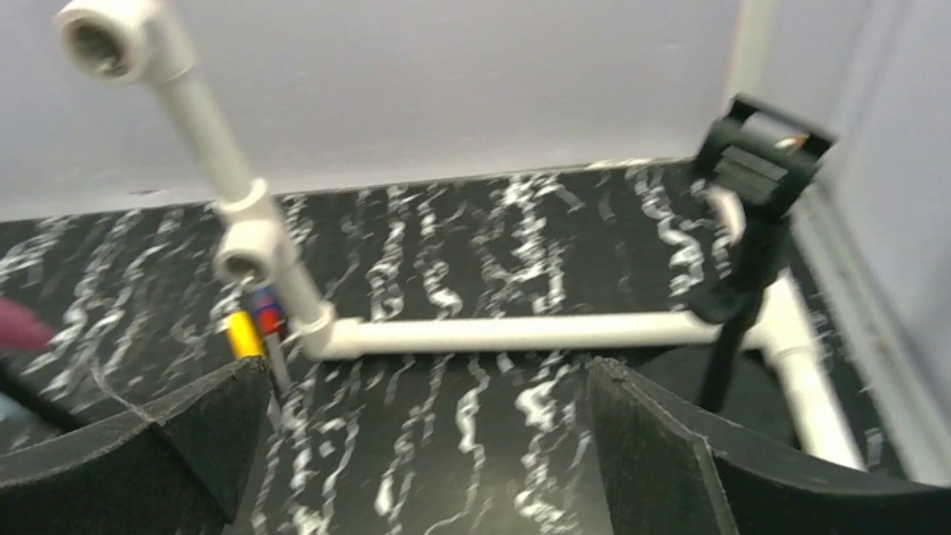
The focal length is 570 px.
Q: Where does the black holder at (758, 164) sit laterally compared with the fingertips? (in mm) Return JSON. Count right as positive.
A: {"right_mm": 138}
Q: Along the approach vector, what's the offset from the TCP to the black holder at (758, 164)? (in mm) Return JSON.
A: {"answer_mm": 114}
